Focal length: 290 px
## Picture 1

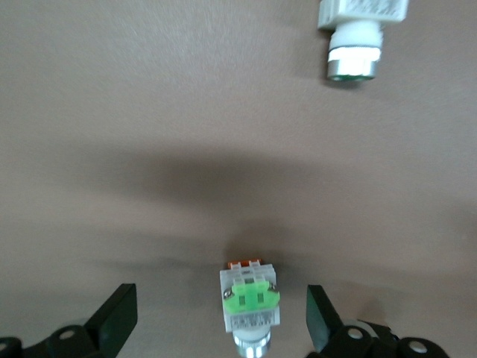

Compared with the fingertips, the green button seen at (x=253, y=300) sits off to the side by 0.7 in to the right.
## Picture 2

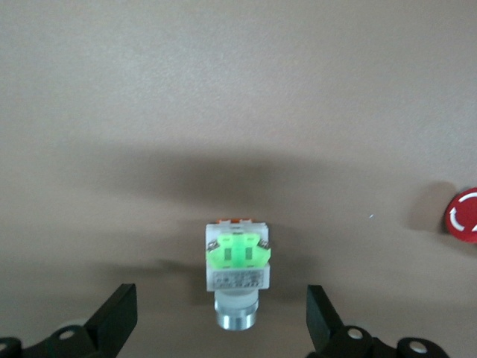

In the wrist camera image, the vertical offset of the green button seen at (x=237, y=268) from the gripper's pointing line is 0.5 in up.
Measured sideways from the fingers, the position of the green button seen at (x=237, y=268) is 0.3 in to the right.
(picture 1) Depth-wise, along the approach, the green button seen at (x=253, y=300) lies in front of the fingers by 0.8 in.
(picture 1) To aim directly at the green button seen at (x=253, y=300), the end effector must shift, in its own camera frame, down.
